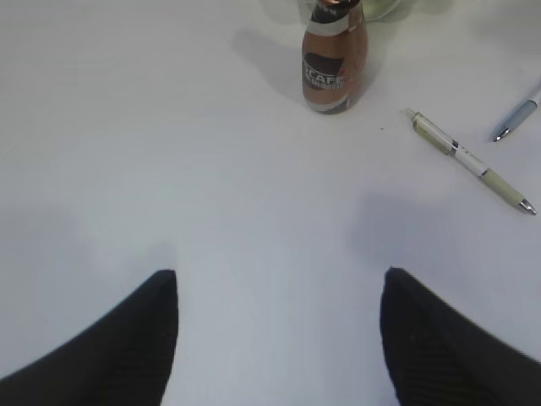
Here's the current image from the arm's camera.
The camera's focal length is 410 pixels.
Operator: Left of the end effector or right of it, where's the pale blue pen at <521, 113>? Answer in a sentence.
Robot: Horizontally, the pale blue pen at <521, 113> is offset from the gripper to the right.
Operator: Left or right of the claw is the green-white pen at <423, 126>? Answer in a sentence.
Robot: Relative to my fingers, the green-white pen at <423, 126> is on my right.
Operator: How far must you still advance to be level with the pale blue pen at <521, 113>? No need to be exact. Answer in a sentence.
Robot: The remaining forward travel before the fingers are even with the pale blue pen at <521, 113> is 30cm.
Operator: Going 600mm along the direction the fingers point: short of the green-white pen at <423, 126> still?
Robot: No.
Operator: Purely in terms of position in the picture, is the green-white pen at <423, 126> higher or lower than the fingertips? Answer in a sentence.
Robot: In the picture, the green-white pen at <423, 126> appears higher than the fingertips.
